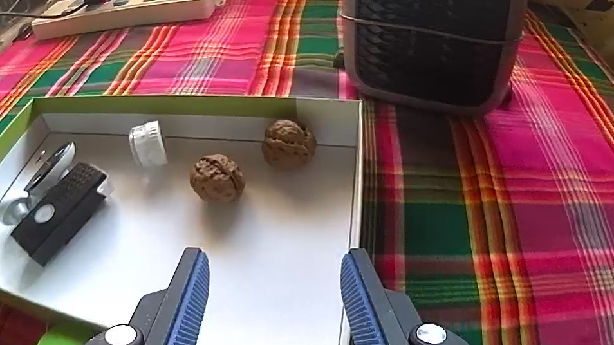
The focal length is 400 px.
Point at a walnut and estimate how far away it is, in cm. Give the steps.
Position in the image: (218, 182)
Endpoints: (190, 178), (243, 178)
Size in the image = 243 − 190 = 53 px
Physical size ≈ 2.8 cm
Distance from the camera = focal length × physical size ÷ size in the image = 400 × 2.8 ÷ 53 = 21.1 cm
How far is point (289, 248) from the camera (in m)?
0.190
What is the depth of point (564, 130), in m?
0.232
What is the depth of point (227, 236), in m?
0.199
